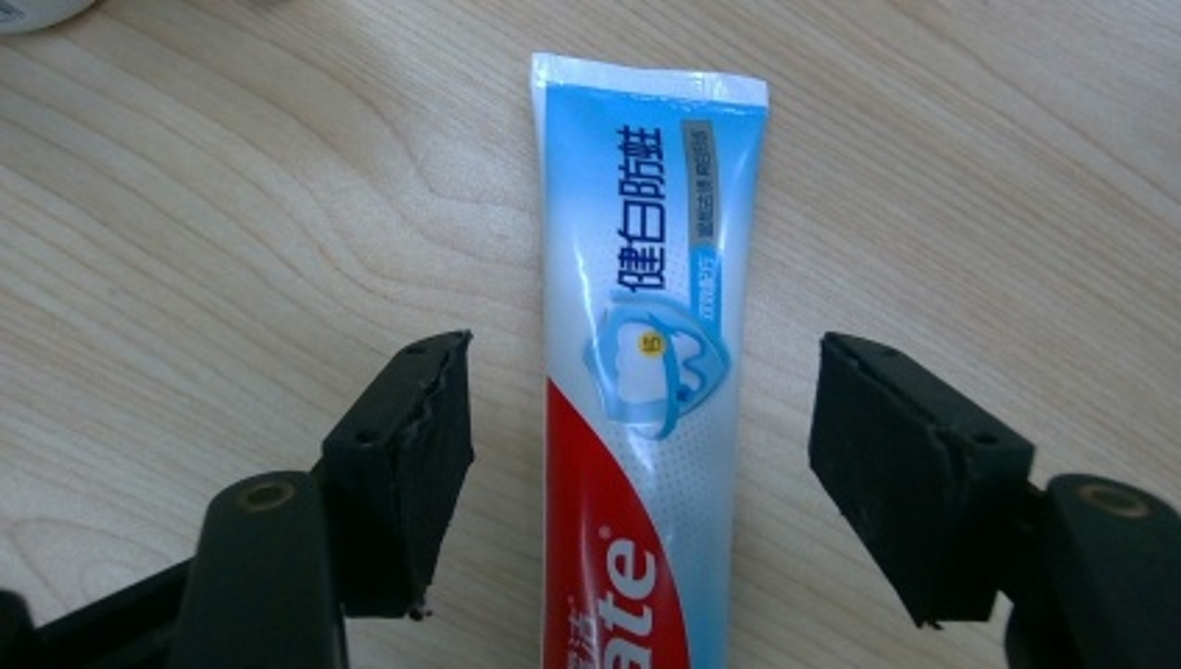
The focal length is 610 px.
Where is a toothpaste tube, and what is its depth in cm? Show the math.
Pixel: (650, 132)
Endpoints: (547, 362), (736, 362)
Size in pixels = 736 - 547 = 189 px
Real size ≈ 4.1 cm
Depth = focal length × real size / size in pixels = 610 × 4.1 / 189 = 13.2 cm
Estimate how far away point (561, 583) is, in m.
0.12
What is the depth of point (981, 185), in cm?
15.7
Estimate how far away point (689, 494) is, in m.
0.12
